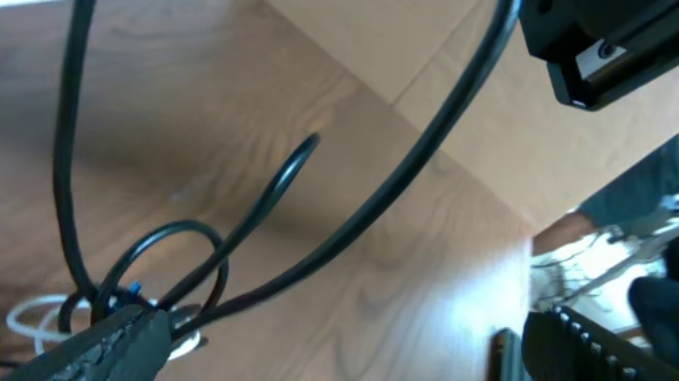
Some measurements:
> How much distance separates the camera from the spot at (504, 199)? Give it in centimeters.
That's 92.8cm.
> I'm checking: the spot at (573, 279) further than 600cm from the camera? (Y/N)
N.
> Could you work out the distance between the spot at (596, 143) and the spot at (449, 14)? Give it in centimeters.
Approximately 36.6cm.
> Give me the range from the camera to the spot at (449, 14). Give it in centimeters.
77.7cm from the camera.
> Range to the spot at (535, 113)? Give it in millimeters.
About 814mm from the camera.
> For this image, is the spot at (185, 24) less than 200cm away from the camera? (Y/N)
Y.
